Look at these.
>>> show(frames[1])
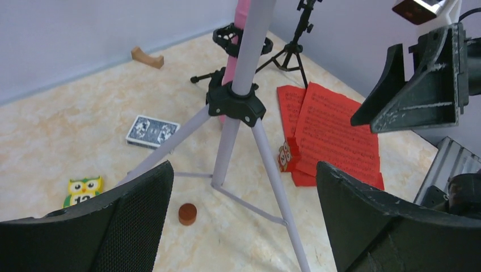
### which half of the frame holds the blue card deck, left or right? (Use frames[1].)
left

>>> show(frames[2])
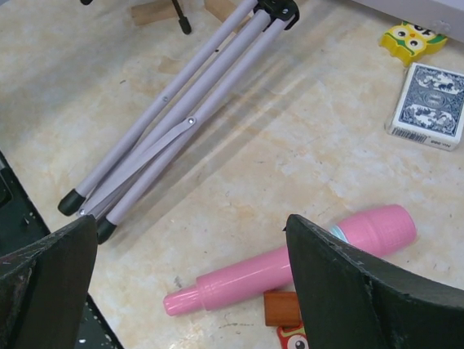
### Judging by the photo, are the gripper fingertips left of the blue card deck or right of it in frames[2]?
left

